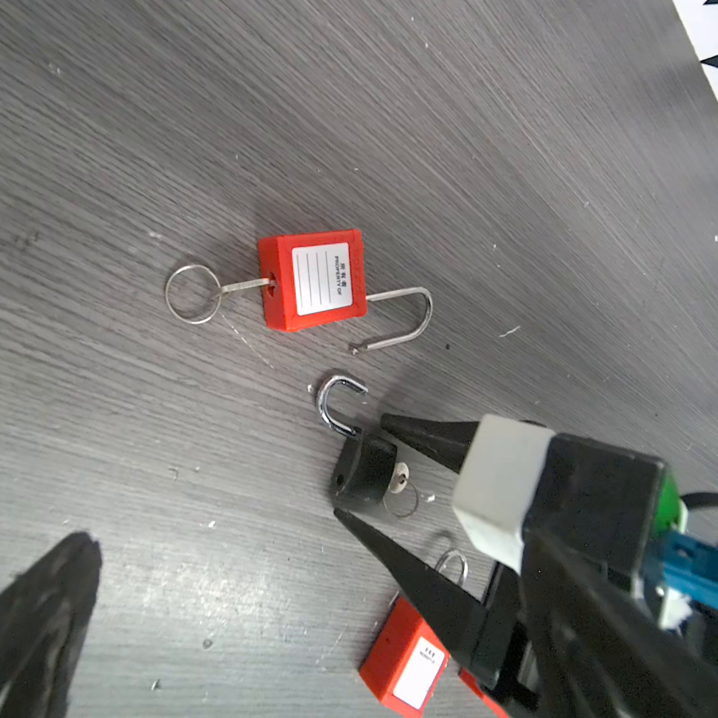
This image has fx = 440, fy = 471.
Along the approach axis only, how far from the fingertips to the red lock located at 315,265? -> 12.0 centimeters.
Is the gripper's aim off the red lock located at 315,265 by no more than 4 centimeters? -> Yes.
